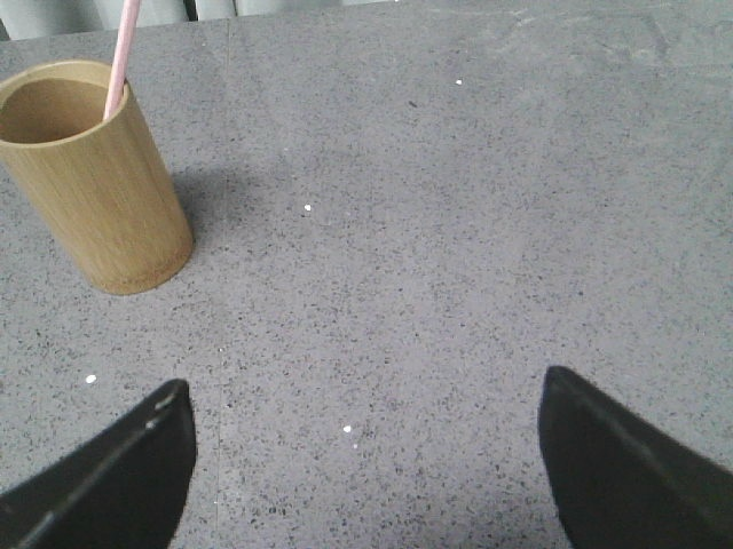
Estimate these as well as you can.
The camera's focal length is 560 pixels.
Which way must the bamboo cylinder move to be centred horizontally in the photo, right or left?
Right

How should the pale pink chopstick near <118, 71> be displaced, using the camera's left/right, up/down and forward/back directions, so that it sits where the bamboo cylinder near <93, 174> is? A rough figure will do.
Left: 1 cm, down: 6 cm and back: 1 cm

